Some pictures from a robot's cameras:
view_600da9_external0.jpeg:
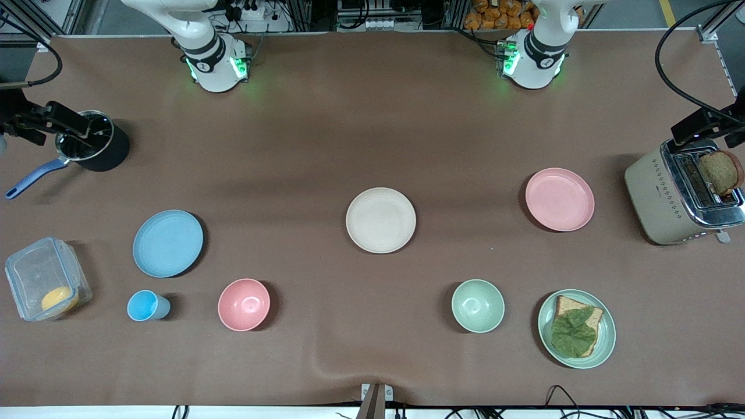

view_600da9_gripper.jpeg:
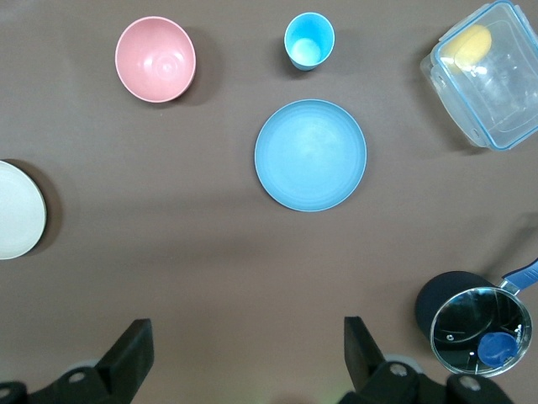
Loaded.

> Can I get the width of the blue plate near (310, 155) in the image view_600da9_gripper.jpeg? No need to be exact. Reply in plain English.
I'd put it at 20 cm.
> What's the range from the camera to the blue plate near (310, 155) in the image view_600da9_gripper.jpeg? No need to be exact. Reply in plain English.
Depth: 60 cm.
